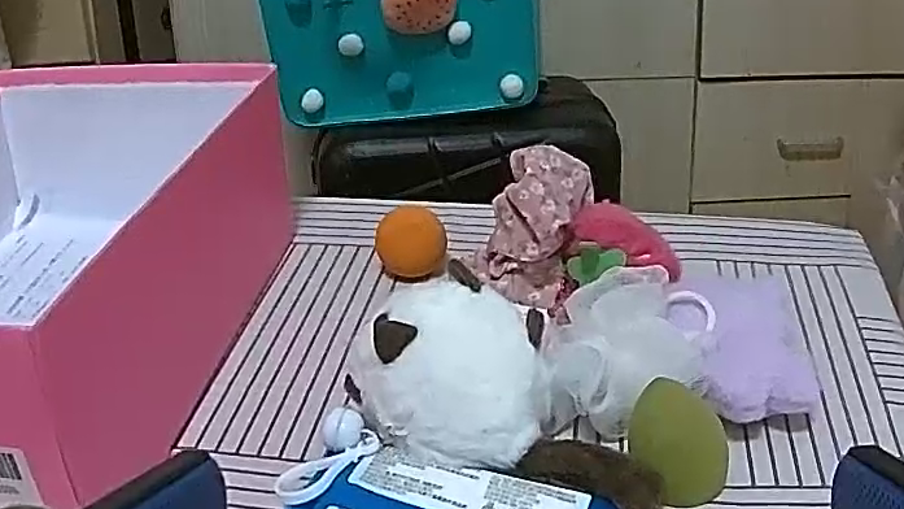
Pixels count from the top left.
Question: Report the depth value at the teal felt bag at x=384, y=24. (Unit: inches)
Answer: 41.2 in

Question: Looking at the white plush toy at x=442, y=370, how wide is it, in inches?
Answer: 3.2 in

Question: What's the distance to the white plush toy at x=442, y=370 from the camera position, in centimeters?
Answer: 37.2 cm

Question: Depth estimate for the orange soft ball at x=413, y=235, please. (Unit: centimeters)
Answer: 53.1 cm

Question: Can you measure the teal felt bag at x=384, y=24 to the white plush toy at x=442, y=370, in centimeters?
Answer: 74.4 cm

